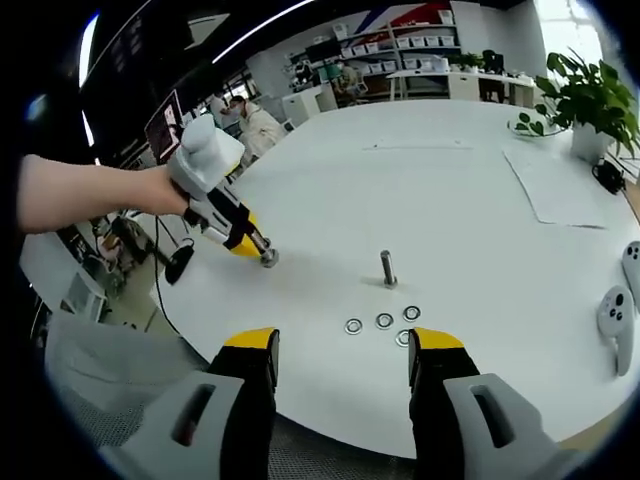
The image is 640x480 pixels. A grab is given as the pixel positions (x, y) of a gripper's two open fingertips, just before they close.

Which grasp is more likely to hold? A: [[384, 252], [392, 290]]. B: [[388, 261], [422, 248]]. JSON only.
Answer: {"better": "A", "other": "finger_hits_object"}

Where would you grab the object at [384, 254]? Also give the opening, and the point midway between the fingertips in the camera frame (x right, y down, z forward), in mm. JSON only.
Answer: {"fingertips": [[376, 267], [400, 273]], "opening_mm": 29, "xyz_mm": [59, 35, 228]}

